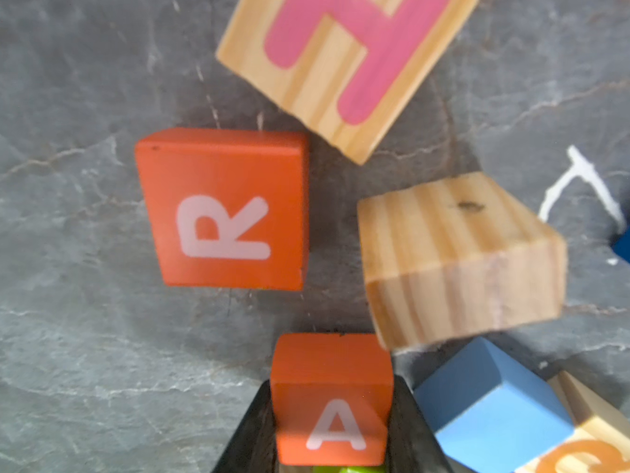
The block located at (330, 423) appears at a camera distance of 8 centimetres.
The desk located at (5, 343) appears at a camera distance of 10 centimetres.
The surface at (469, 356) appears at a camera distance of 9 centimetres.
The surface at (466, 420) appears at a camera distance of 8 centimetres.
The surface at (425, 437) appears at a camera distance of 7 centimetres.
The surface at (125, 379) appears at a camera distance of 11 centimetres.
